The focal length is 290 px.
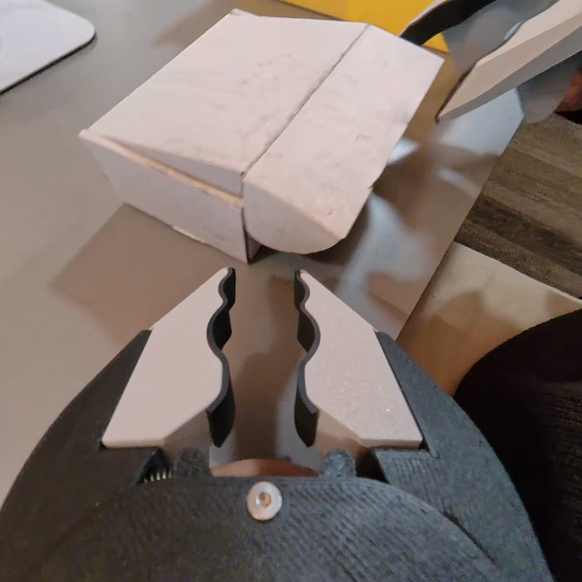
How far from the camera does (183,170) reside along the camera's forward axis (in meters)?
0.144

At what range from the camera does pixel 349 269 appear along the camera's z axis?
0.631 feet

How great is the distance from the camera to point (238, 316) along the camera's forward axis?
0.563 ft

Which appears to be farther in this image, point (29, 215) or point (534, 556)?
point (29, 215)

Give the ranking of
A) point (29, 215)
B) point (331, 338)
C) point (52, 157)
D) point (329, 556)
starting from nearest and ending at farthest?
point (329, 556), point (331, 338), point (29, 215), point (52, 157)

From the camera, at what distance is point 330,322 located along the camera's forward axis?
100mm

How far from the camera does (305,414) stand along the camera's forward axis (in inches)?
2.84

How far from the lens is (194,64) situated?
17.9 centimetres

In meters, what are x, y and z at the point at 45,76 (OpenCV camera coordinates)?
(-0.224, -0.195, 0.256)

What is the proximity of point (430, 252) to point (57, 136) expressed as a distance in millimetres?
297

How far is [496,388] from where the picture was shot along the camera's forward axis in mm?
209

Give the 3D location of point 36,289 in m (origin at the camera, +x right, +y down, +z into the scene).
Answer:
(-0.156, -0.001, 0.167)

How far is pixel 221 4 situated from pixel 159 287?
1.147 feet

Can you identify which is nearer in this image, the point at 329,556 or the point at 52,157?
the point at 329,556

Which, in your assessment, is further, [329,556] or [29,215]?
[29,215]

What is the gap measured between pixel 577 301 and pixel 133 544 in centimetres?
39.6

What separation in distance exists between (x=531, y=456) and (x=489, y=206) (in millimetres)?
1319

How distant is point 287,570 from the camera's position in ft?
0.134

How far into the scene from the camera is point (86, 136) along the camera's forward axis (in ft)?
0.497

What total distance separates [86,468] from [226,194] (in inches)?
4.82

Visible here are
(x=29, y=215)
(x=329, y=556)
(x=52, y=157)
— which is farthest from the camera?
(x=52, y=157)

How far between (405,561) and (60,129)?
0.325 metres

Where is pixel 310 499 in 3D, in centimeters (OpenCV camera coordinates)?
(0.3, 3.6, 4.9)
